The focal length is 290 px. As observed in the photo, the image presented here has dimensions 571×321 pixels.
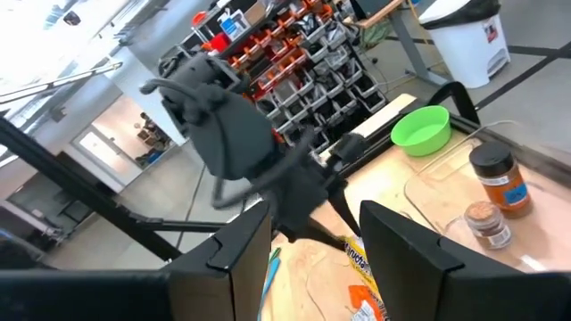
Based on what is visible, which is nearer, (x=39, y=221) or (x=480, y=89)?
(x=480, y=89)

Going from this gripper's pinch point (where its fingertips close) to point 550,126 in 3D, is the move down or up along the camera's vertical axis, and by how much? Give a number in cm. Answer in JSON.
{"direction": "up", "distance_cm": 19.7}

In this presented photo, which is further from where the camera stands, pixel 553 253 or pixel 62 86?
pixel 62 86

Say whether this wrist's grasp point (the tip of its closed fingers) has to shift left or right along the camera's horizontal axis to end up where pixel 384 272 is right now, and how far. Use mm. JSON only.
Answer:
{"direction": "right", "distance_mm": 19}

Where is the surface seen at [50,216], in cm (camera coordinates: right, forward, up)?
(-364.3, 441.0, -83.4)

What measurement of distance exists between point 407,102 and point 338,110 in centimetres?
152.3

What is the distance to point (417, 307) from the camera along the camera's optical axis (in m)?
0.069

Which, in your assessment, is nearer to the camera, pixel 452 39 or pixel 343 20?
pixel 452 39

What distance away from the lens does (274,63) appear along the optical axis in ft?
7.128

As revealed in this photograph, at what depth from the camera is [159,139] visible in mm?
4917

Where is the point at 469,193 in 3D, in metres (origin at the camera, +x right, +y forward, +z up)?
(0.296, 0.463, -0.051)

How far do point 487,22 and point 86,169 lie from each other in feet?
17.974

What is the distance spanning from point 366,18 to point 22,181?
5140 millimetres

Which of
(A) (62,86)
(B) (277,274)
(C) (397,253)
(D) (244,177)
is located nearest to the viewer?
(C) (397,253)

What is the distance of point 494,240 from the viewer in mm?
367

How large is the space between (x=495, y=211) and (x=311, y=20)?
6.402ft

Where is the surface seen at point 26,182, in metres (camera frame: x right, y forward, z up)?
(-3.864, 4.246, -0.300)

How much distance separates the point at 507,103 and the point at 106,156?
5.296 meters

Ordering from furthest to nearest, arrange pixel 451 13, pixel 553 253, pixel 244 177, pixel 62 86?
pixel 62 86, pixel 451 13, pixel 553 253, pixel 244 177

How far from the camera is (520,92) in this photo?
1.702 meters

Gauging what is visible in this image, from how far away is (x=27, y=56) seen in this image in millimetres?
3536

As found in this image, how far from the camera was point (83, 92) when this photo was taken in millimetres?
4416

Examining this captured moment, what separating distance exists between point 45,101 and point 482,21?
5.326 meters

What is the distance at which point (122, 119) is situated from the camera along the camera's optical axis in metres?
4.693

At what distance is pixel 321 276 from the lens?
531 mm

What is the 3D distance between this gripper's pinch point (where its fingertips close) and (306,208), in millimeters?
154

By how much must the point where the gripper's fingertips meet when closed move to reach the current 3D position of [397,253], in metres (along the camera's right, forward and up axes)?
(0.019, -0.032, -0.006)
